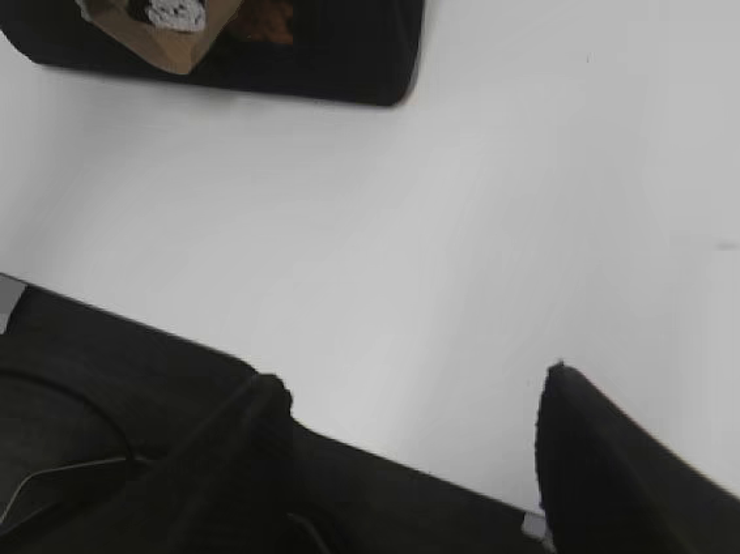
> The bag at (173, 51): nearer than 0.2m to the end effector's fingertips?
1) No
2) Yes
1
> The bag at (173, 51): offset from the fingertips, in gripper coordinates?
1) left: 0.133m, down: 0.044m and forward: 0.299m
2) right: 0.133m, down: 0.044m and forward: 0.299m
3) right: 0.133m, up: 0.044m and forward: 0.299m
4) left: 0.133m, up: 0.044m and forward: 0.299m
4
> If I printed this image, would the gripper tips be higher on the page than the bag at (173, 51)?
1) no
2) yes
1
